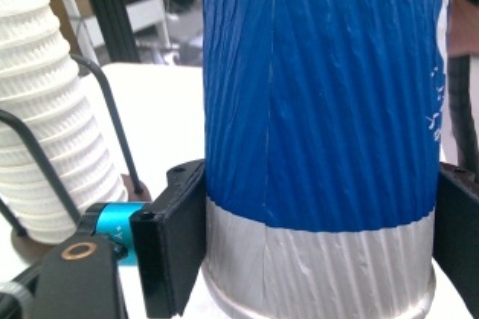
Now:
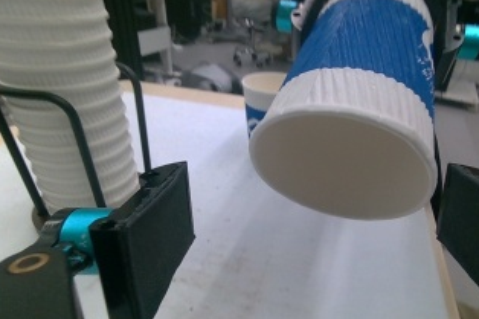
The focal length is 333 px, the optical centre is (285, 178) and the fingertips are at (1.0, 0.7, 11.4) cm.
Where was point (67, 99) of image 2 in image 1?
[13, 112]
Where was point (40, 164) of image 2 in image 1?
[3, 185]
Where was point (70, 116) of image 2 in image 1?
[20, 132]
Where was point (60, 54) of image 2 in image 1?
out of view
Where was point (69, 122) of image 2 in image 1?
[20, 139]
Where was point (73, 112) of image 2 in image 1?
[23, 126]
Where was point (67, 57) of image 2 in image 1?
[2, 60]
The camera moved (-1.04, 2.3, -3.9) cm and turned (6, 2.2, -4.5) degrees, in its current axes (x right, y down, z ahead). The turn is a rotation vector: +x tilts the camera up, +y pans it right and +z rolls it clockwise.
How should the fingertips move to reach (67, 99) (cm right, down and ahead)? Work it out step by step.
In image 1: (13, 112)
Lens distortion: small
Corrected for the turn = (13, 112) rotated by (-6, -2.2, 4.5) degrees = (1, 124)
Shift in x = 1 - 67 = -66 px
Pixels from centre = 1 - 285 = -284 px
Depth = (focal length · move right - pixels from centre · move ahead) / shift = (333 · (-1.04) - (-284) · (-3.9)) / (-66) = (-346.32 - 1107.6) / (-66) = -1453.92 / (-66) = 22.0 cm
Right of the camera = (x - centre x) · depth / focal length = (67 - 285) · 22.0 / 333 = -14.4 cm
Down from the camera = (y - centre y) · depth / focal length = (99 - 178) · 22.0 / 333 = -5.2 cm
Offset = (right, down, depth) - fingertips = (-14.4, -5.2, 22.0) - (1.0, 0.7, 11.4) = (-15.4, -5.9, 10.6) cm
If I closed now, would that point be between the fingertips? no
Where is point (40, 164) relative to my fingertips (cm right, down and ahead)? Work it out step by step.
In image 1: (3, 185)
Lens distortion: small
Corrected for the turn = (3, 185) rotated by (-6, -2.2, 4.5) degrees = (-22, 197)
Shift in x = -22 - 40 = -62 px
Pixels from centre = -22 - 285 = -307 px
Depth = (focal length · move right - pixels from centre · move ahead) / shift = (333 · (-1.04) - (-307) · (-3.9)) / (-62) = (-346.32 - 1197.3) / (-62) = -1543.62 / (-62) = 24.9 cm
Right of the camera ≈ -18.6 cm
Down from the camera ≈ -1.1 cm
Offset = (right, down, depth) - fingertips = (-18.6, -1.1, 24.9) - (1.0, 0.7, 11.4) = (-19.6, -1.8, 13.5) cm
If I closed now, would that point be between the fingertips? no
